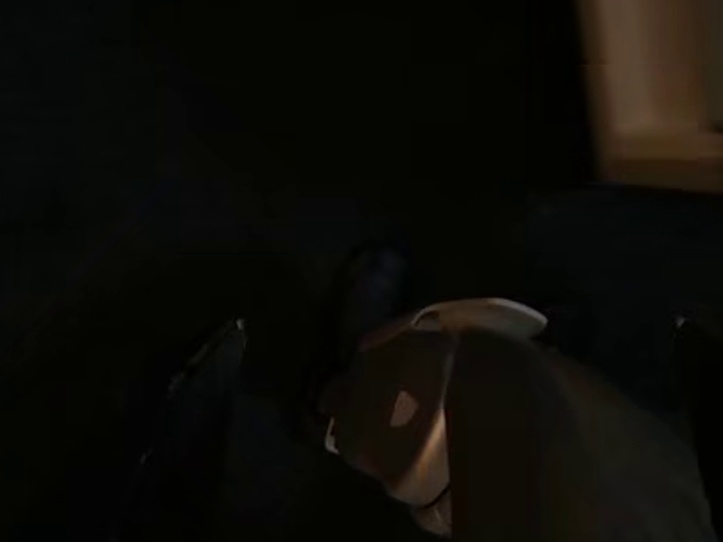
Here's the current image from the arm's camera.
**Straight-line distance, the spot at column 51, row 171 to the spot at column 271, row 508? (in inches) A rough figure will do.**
14 in

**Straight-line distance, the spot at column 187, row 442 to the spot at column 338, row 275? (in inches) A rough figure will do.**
22 in

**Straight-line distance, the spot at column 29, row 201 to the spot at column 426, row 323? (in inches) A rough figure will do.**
16 in

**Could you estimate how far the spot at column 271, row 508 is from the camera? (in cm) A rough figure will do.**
Roughly 67 cm from the viewpoint.

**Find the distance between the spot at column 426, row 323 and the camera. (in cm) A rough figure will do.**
I'd estimate 35 cm.

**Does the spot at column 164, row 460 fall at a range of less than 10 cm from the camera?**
Yes

